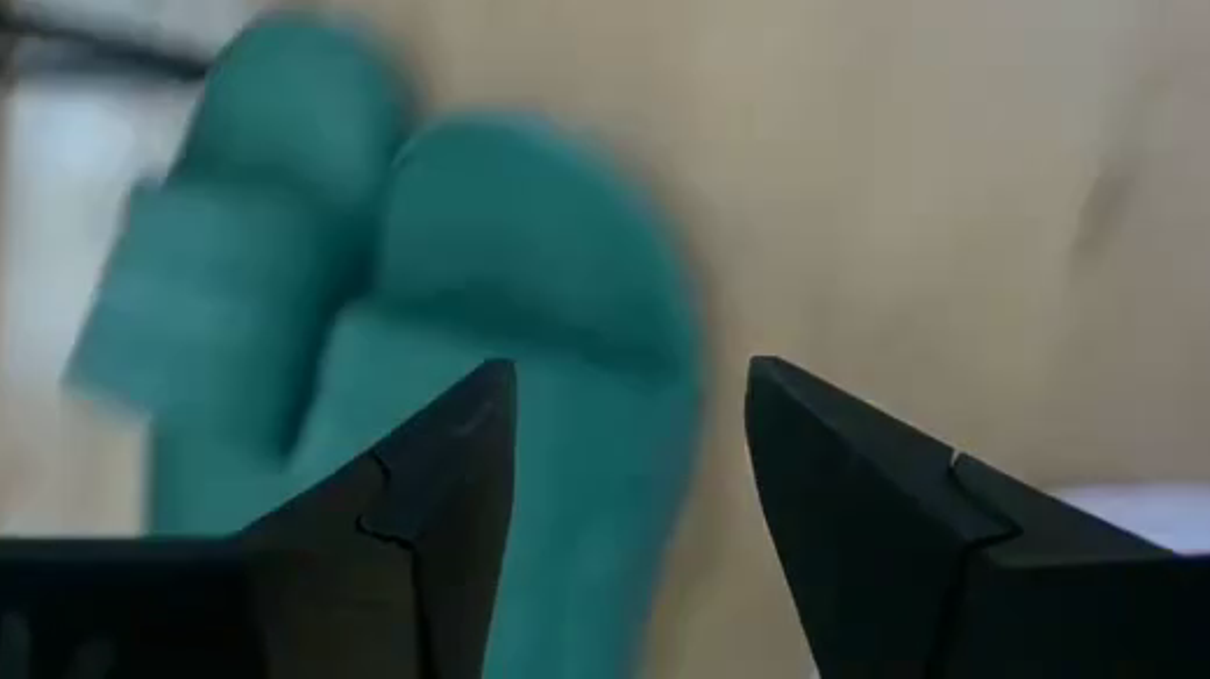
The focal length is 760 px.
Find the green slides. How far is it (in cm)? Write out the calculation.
Position in the image: (424, 284)
Edges: (126, 222), (691, 470)
Size in pixels = √((691 - 126)² + (470 - 222)²) = 617 px
Actual size ≈ 17.2 cm
Depth = focal length × actual size / size in pixels = 760 × 17.2 / 617 = 21.2 cm
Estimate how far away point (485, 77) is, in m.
0.232
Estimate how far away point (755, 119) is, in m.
0.193
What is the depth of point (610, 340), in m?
0.191
